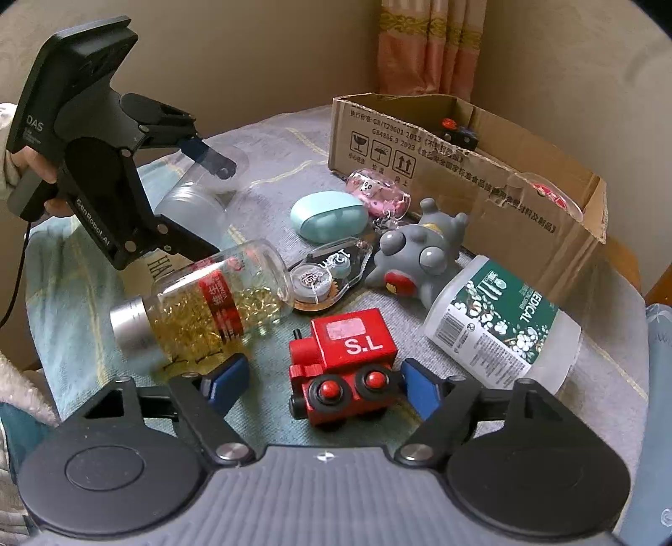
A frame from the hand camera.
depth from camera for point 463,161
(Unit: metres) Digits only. 0.195
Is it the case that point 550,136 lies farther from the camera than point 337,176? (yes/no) Yes
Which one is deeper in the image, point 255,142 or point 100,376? point 255,142
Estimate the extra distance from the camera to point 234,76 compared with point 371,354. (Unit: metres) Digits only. 0.381
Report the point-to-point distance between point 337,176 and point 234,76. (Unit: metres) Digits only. 0.425
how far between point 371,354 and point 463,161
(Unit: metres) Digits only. 0.157
